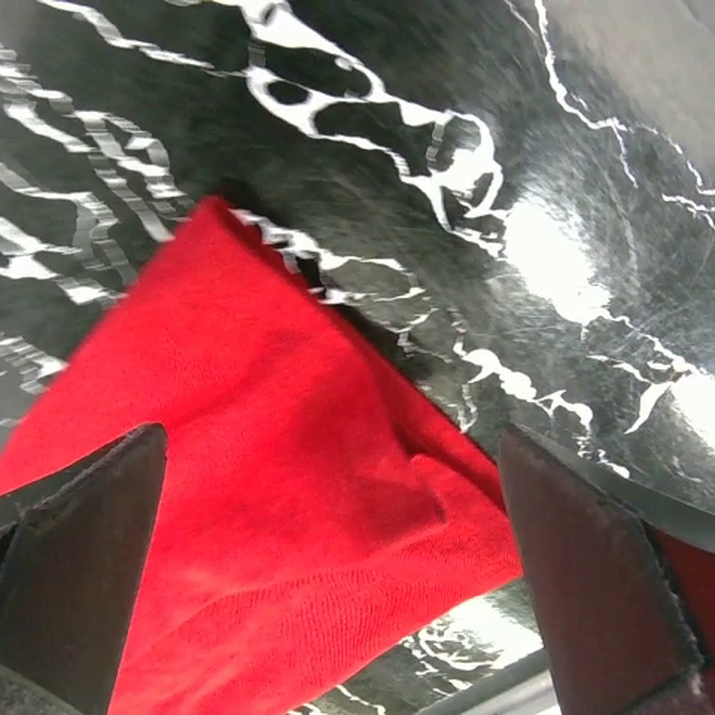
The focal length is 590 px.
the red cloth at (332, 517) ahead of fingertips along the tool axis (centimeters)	1.8
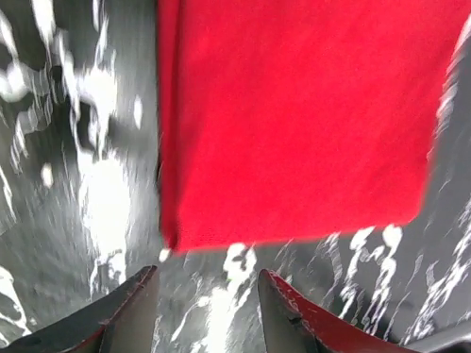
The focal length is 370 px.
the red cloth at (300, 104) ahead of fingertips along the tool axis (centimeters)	11.2
